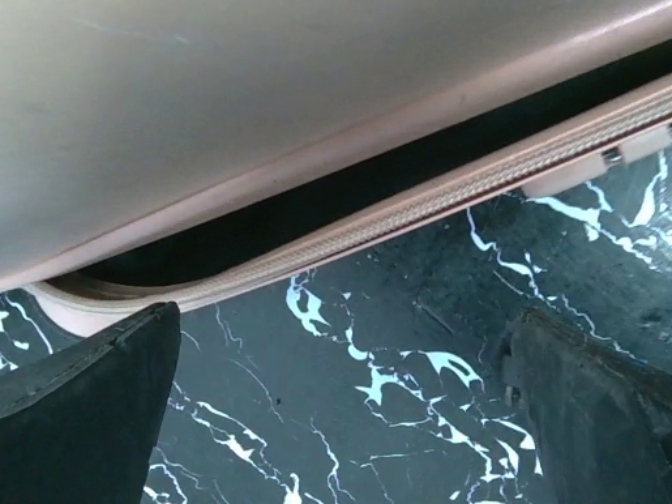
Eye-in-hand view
Q: how far away is point (390, 393) from the camera in this shot
I need it in millimetres. No need to be exact.
A: roughly 270 mm
Q: Give me the depth of point (658, 304). I need it in millimetres. No need to be exact.
A: roughly 224 mm
Q: Can you tell how much farther the camera is from point (204, 472) than from point (596, 286) in millimetres? No need to be exact.
A: roughly 85 mm
Q: Work out how far point (90, 381) is from the camera's viewpoint. I need it in millimetres. No need to be exact.
A: roughly 101 mm
Q: Tell me the distance between the camera and point (360, 418). I need it in millimetres. No need to be exact.
A: roughly 277 mm
Q: Distance of point (658, 304) relative to point (577, 362) in millimetres? No need to be exact.
A: roughly 146 mm
Q: Not the pixel distance, the real one: how far is point (90, 381) from point (390, 393) in millimetres? No need to be exact.
A: roughly 189 mm
Q: Can you tell if point (577, 362) is more than 50 mm away from the camera?
A: yes
